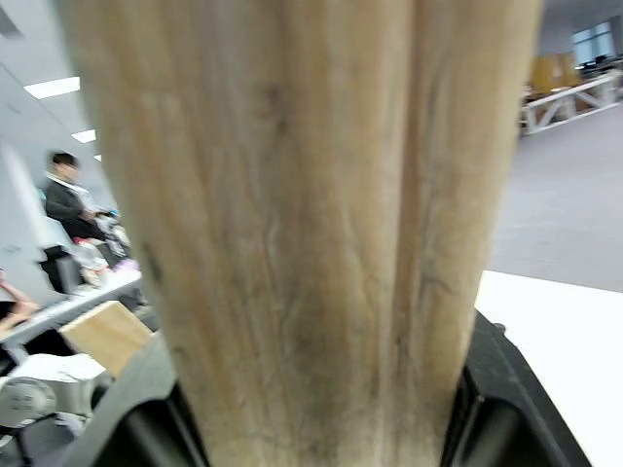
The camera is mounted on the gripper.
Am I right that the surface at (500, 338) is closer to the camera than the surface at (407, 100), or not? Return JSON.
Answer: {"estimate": false}
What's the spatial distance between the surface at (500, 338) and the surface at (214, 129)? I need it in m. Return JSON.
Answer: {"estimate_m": 0.068}
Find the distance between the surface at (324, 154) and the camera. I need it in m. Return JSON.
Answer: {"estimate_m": 0.042}
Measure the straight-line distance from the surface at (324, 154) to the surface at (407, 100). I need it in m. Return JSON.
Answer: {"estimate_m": 0.013}
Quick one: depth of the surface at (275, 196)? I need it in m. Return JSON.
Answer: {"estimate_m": 0.044}
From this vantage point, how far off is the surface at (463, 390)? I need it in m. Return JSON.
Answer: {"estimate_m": 0.057}
